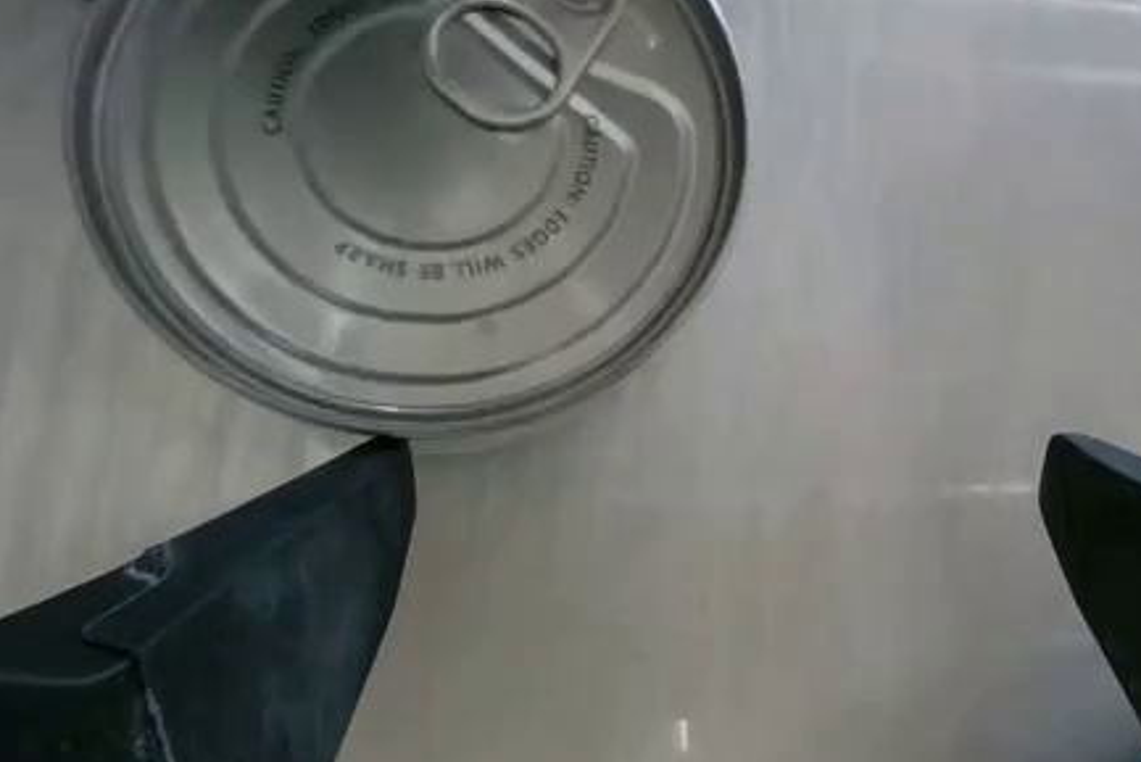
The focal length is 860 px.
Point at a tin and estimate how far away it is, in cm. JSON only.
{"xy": [412, 143], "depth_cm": 11.5}
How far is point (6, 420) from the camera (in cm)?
12.2
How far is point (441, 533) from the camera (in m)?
0.130
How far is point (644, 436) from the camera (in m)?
0.140
